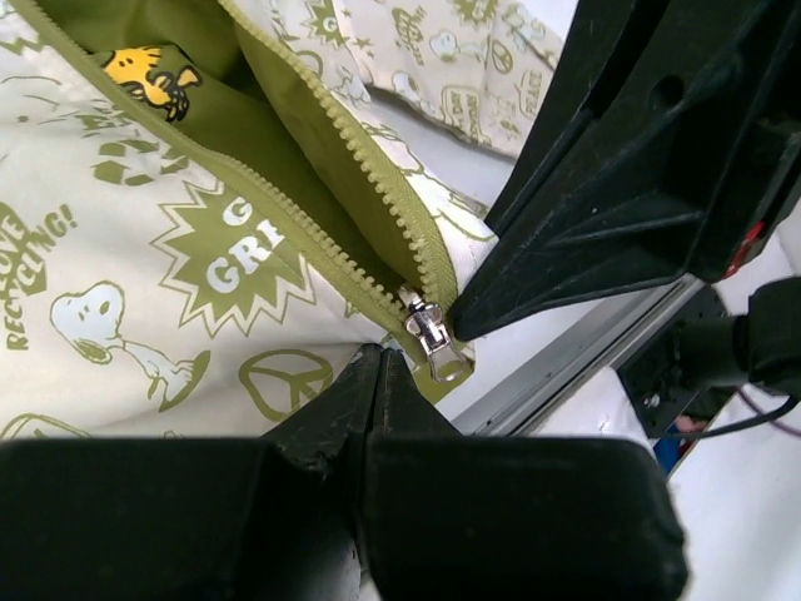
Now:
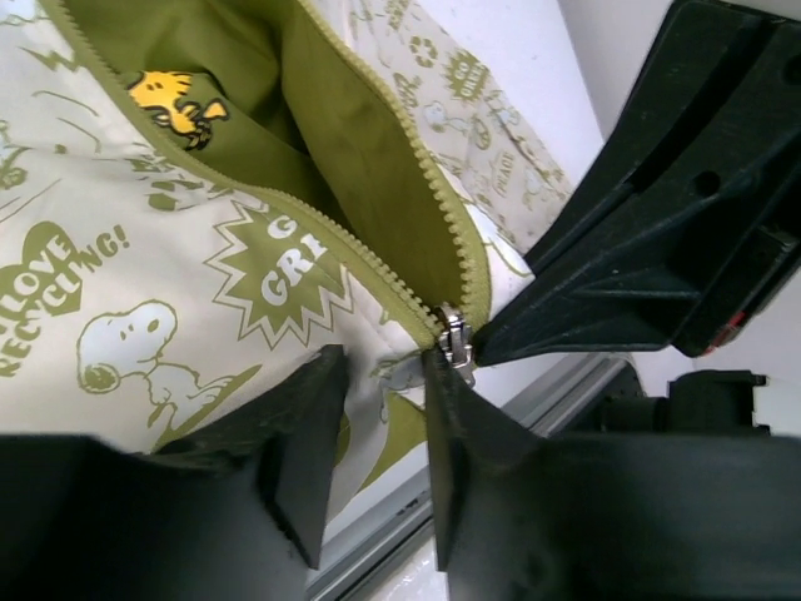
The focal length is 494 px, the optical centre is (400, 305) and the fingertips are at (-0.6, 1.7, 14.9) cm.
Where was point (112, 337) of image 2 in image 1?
[73, 317]
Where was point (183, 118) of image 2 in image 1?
[157, 89]
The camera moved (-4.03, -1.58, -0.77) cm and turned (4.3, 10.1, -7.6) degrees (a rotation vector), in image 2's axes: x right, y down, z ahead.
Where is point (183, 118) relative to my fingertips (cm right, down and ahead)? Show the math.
Same point in image 1: (157, 89)
Lens distortion: small
Without the rotation = (157, 89) rotated by (-4.3, -10.1, 7.6) degrees = (81, 74)
Shift in x = 81 - 183 = -102 px
Pixels from centre = 81 - 400 = -319 px
Depth = (focal length × move right - pixels from centre × move ahead) / shift = (494 × (-4.03) - (-319) × (-0.77)) / (-102) = (-1990.82 - 245.63) / (-102) = -2236.45 / (-102) = 21.9 cm
Right of the camera ≈ -9.8 cm
Down from the camera ≈ -8.4 cm
From the fingertips = (right, down, depth) - fingertips = (-9.8, -8.4, 21.9) - (-0.6, 1.7, 14.9) = (-9.2, -10.1, 7.0) cm
Is that point where the fingertips would close? no
